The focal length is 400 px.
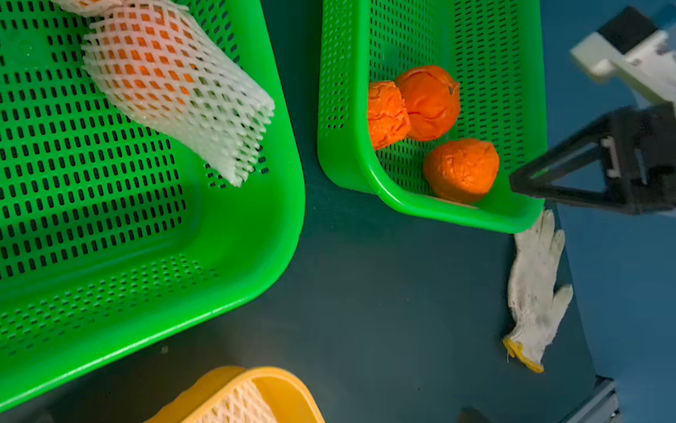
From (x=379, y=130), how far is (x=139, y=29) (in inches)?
8.59

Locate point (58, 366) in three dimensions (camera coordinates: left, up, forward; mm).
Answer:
(127, -66, 162)

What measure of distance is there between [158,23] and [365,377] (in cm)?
34.5

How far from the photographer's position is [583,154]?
1.084 feet

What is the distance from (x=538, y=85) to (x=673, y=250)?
0.34m

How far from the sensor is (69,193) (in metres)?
0.24

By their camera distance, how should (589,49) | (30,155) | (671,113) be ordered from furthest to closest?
(589,49)
(671,113)
(30,155)

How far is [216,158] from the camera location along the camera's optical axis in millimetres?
238

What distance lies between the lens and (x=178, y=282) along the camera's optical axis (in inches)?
8.90

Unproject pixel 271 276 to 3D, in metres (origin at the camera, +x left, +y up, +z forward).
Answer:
(0.041, -0.037, 0.239)

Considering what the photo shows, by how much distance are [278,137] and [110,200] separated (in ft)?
0.42

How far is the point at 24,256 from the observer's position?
220 mm

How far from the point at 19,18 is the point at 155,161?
0.13 meters

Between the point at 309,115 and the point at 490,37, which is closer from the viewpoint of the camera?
the point at 309,115

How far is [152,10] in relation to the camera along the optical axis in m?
0.22

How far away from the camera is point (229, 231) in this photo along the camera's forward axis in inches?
10.57

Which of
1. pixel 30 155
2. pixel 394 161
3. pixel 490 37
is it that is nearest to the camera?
pixel 30 155

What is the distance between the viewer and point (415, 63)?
1.588ft

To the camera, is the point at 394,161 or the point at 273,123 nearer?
the point at 273,123

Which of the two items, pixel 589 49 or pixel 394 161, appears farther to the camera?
pixel 394 161

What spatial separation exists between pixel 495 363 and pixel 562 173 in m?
0.29

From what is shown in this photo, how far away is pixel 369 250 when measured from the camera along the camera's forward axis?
1.391 feet

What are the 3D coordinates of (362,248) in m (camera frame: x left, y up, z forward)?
(-0.020, -0.035, 0.418)
